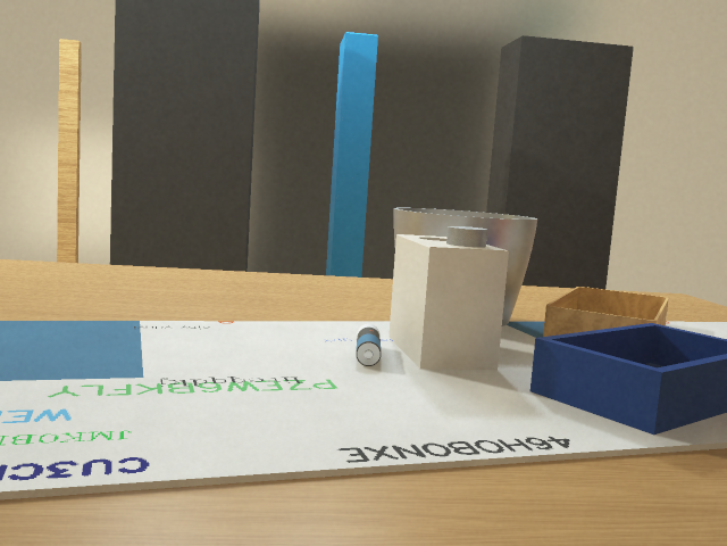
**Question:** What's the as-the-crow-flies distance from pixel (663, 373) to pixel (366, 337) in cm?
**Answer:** 16.2

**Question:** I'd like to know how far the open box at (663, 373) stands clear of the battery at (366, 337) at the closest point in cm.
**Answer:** 8.3

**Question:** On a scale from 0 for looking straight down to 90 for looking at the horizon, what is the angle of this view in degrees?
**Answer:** 82

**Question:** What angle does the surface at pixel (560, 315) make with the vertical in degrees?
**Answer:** 0

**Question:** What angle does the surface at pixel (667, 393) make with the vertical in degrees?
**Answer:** 0

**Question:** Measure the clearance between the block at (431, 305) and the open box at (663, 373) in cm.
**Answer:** 3.7

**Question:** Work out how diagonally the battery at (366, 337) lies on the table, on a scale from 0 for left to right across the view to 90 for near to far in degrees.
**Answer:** 90

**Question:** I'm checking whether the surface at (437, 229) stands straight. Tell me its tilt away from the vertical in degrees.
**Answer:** 5

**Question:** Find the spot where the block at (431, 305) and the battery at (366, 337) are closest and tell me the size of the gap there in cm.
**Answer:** 1.3

